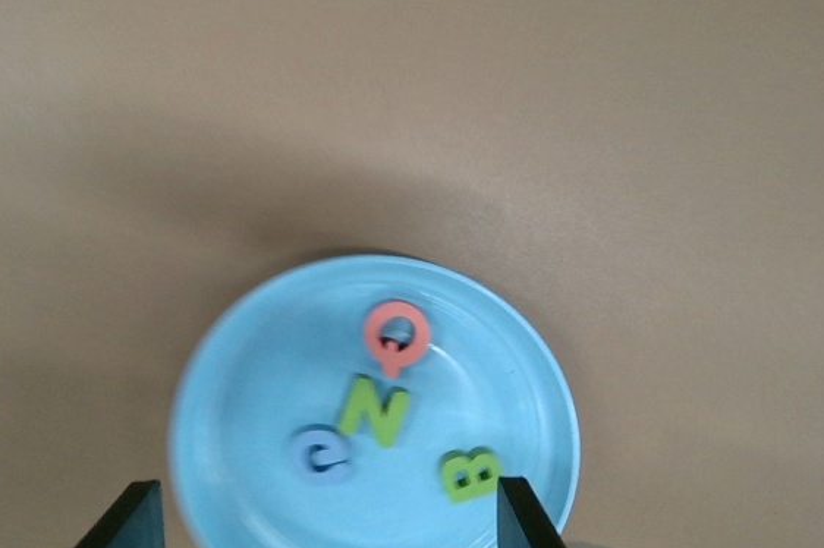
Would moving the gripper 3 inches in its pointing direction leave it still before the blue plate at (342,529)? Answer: Yes.
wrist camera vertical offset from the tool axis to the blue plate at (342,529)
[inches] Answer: 3.4 down
